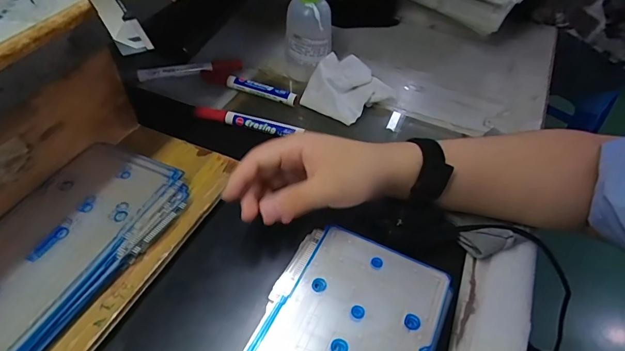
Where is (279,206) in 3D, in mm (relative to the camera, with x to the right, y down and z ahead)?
(-26, 24, 306)

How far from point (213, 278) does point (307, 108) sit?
25.8 cm

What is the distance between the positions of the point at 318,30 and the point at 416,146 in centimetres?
23.7

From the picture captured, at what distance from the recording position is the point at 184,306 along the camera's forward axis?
0.336 m

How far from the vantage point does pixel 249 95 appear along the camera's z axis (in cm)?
52.9

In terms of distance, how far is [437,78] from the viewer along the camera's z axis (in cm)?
58.0

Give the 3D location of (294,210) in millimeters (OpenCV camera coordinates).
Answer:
(-14, 28, 310)

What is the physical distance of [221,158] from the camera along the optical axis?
0.434 metres

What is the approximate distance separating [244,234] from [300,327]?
0.119m

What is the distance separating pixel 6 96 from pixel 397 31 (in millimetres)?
599

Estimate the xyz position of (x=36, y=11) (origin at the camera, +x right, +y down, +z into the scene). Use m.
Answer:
(-0.176, -0.105, 0.251)

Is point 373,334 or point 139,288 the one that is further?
point 139,288

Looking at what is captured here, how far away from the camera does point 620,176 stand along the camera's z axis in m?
0.325

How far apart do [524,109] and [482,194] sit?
0.815ft

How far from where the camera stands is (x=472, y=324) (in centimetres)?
33.9

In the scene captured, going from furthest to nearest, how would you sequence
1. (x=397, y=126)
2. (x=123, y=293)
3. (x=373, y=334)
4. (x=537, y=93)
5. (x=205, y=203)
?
1. (x=537, y=93)
2. (x=397, y=126)
3. (x=205, y=203)
4. (x=123, y=293)
5. (x=373, y=334)

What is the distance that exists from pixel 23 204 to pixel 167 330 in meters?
0.187

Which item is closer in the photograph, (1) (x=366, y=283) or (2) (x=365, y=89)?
(1) (x=366, y=283)

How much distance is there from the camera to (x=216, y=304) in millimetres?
339

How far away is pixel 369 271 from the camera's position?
1.046ft

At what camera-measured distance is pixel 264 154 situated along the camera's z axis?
325mm

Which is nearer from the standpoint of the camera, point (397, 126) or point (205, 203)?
point (205, 203)

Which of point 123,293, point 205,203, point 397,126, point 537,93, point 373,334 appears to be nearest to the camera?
point 373,334
